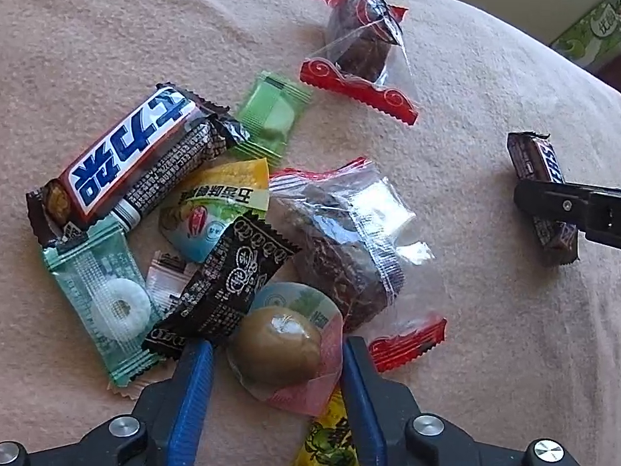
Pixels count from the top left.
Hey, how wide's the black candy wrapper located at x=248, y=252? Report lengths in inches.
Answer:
Approx. 0.7 inches.
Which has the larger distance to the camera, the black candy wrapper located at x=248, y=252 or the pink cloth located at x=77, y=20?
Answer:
The pink cloth.
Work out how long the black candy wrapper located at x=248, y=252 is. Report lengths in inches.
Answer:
Approx. 2.0 inches.
